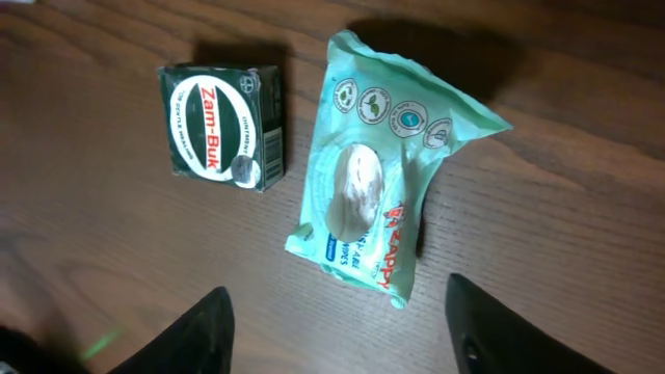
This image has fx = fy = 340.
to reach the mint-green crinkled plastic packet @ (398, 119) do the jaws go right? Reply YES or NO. YES.
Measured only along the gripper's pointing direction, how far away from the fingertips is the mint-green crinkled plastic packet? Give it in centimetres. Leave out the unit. 5.4
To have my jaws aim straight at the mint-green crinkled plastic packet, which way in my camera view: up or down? up
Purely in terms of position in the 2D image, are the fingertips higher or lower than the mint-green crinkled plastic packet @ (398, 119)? Lower.
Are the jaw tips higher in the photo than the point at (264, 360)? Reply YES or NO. YES.
